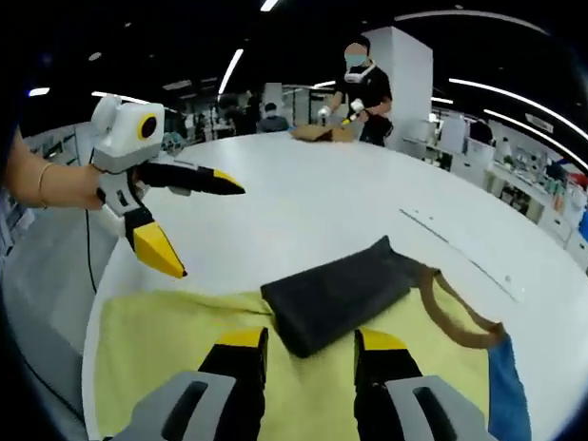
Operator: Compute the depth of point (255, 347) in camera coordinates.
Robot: 8.0 centimeters.
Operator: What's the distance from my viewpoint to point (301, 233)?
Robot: 30.3 centimeters.
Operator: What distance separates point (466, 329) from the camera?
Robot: 13.0 centimeters.
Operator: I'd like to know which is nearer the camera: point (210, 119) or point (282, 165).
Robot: Point (282, 165).
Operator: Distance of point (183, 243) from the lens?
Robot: 28.3 centimeters.
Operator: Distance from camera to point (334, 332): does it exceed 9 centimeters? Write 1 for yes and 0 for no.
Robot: 1
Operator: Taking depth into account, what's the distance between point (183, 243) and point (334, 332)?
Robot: 25.7 centimeters.
